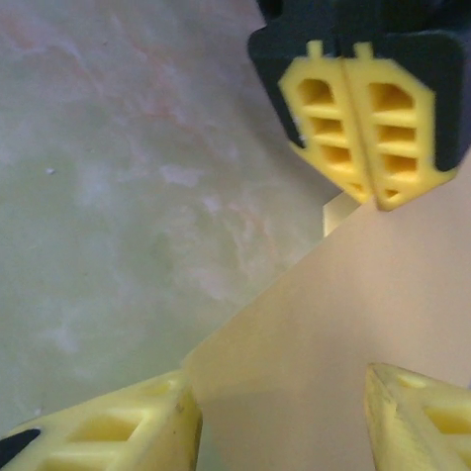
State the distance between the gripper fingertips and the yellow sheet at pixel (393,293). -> About 63 mm from the yellow sheet at pixel (393,293).
